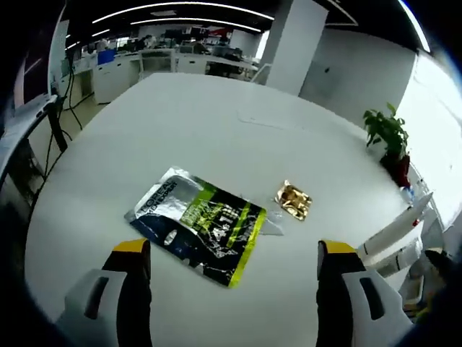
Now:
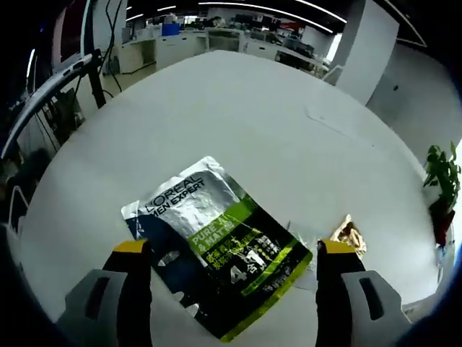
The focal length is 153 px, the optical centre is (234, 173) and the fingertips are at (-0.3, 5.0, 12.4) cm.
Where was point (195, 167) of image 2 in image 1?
[167, 174]
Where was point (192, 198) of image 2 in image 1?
[172, 194]
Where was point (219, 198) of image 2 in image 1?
[190, 190]
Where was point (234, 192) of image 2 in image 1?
[198, 184]
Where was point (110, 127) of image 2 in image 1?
[85, 161]
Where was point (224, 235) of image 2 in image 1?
[201, 211]
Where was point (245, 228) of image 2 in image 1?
[212, 204]
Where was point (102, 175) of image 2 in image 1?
[95, 198]
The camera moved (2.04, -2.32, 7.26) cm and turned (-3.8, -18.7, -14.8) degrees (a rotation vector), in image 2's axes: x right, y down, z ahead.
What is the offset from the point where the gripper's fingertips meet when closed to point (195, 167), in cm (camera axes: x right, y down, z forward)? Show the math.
Same point in image 1: (167, 174)
Lens distortion: too large to triangulate
Estimated depth ≈ 17.0 cm
Right of the camera = (x − centre x) × depth / focal length = (195 − 234) × 17.0 / 153 = -4.3 cm
Down from the camera = (y − centre y) × depth / focal length = (167 − 173) × 17.0 / 153 = -0.7 cm
Offset = (right, down, depth) − fingertips = (-4.3, -0.7, 17.0) − (-0.3, 5.0, 12.4) = (-4.0, -5.7, 4.6) cm
Between the fingers? no
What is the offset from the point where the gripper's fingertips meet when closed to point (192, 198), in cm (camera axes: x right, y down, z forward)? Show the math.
Same point in image 1: (172, 194)
Lens distortion: too large to triangulate
Estimated depth ≈ 14.7 cm
Right of the camera ≈ -4.2 cm
Down from the camera ≈ 2.5 cm
Offset = (right, down, depth) − fingertips = (-4.2, 2.5, 14.7) − (-0.3, 5.0, 12.4) = (-3.9, -2.5, 2.3) cm
Between the fingers? no
